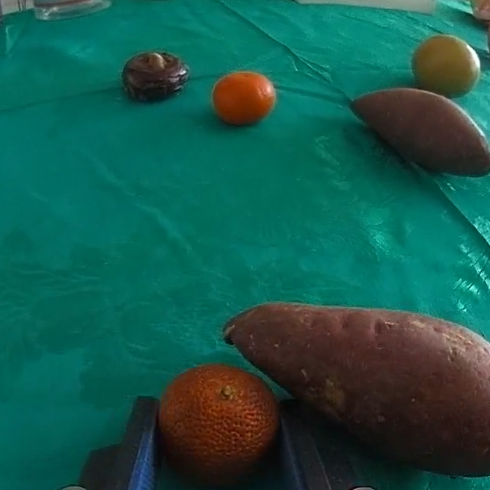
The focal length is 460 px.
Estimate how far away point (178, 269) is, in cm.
16.8
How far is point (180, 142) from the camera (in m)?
0.225
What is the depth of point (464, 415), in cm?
10.0
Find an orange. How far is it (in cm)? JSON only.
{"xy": [218, 414], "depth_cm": 10.4}
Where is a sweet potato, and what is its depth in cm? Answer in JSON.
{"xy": [426, 394], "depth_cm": 10.2}
